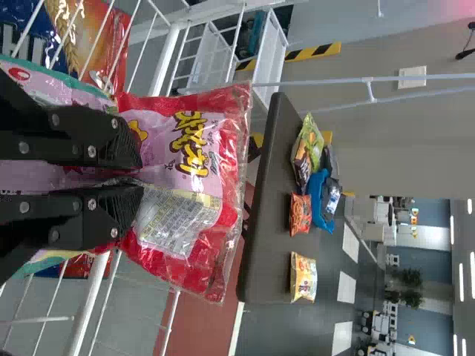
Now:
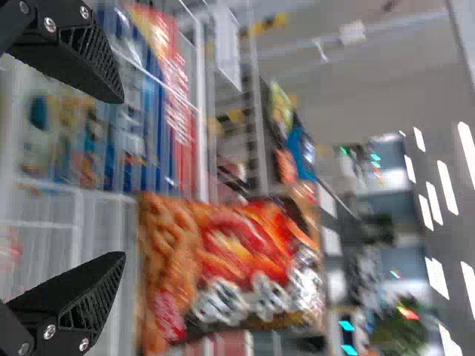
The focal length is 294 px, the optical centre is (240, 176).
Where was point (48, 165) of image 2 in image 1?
out of view
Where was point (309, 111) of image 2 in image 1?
[344, 153]
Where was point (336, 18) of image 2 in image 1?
[394, 57]
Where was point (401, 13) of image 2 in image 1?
out of view
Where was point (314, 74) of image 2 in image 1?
[356, 114]
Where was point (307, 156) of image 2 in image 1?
[330, 204]
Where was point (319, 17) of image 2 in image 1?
[375, 53]
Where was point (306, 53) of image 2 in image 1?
[353, 89]
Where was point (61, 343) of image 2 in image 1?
on the gripper
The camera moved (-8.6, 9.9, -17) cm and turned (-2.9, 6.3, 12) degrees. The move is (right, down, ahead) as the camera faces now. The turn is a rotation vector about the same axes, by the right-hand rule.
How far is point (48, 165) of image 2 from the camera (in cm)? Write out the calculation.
Same point in image 1: out of view, so can't triangulate
Depth: about 39.7 cm
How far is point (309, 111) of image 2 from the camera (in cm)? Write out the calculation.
Same point in image 1: (344, 153)
Lens distortion: small
With the camera's turn undone = (344, 153) rotated by (2.9, -6.3, -12) degrees = (301, 122)
Shift in y = 122 - 111 = 11 px
Pixels from centre = 122 - 176 = -54 px
Depth = (focal length * move down - pixels from centre * move ahead) / shift = (294 * 9.9 - (-54) * (-17)) / 11 = (2910.6 - 918) / 11 = 1992.6 / 11 = 181.1 cm
